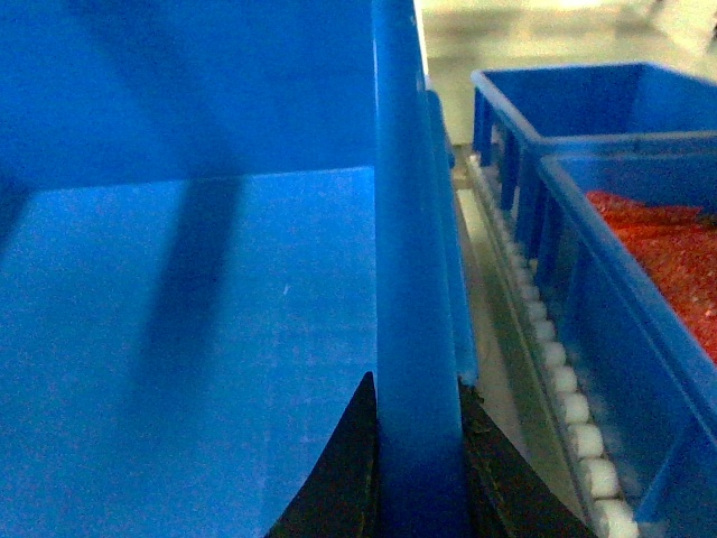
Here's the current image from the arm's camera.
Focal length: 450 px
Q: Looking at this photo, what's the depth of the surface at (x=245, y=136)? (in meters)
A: 0.305 m, roughly.
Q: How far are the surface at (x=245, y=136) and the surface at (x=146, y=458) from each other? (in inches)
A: Around 8.2 in, point to point.
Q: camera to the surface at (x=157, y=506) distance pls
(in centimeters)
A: The camera is 22.3 cm from the surface at (x=157, y=506).
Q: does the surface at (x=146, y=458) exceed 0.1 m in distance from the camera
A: Yes.
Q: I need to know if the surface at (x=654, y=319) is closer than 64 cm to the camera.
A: Yes.
